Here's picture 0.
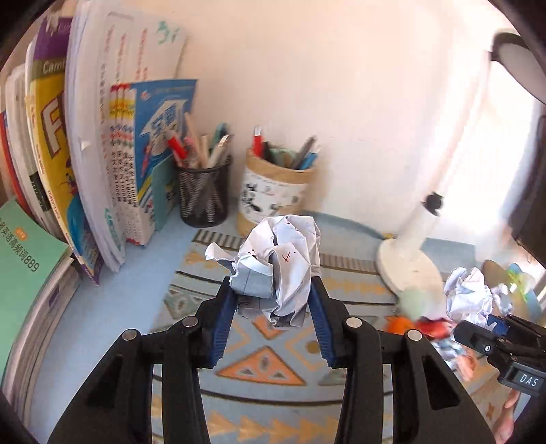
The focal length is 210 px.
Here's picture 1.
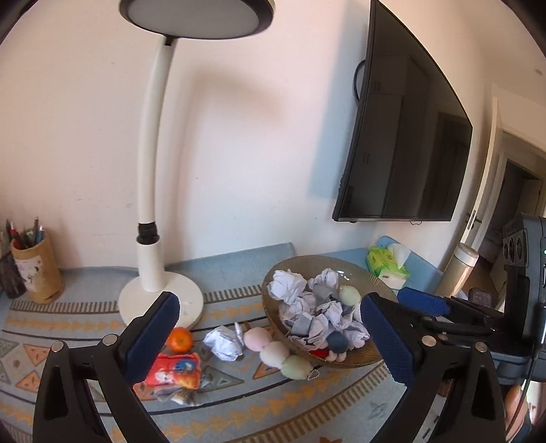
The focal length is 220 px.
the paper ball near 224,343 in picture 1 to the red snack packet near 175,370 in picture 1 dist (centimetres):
8.1
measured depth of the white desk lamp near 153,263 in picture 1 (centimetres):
31.9
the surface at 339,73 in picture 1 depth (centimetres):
40.6
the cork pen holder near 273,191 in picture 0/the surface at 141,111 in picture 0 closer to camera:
surface at 141,111 in picture 0
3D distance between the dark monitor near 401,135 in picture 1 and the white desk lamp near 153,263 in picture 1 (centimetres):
59.9
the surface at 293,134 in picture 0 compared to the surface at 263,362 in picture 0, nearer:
surface at 263,362 in picture 0
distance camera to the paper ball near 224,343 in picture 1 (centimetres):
26.0
